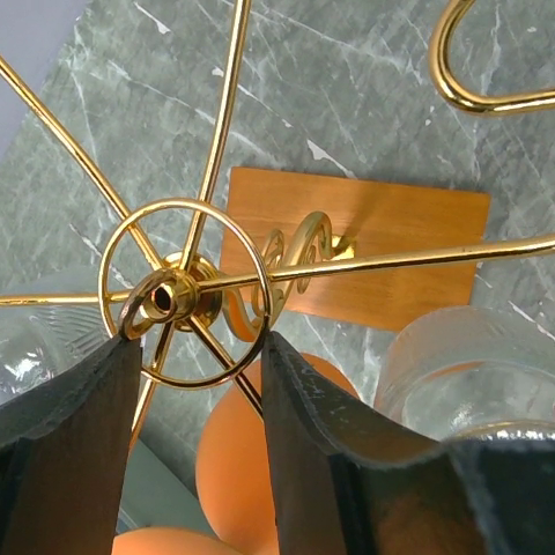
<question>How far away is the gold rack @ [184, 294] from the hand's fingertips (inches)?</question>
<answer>about 0.7 in</answer>
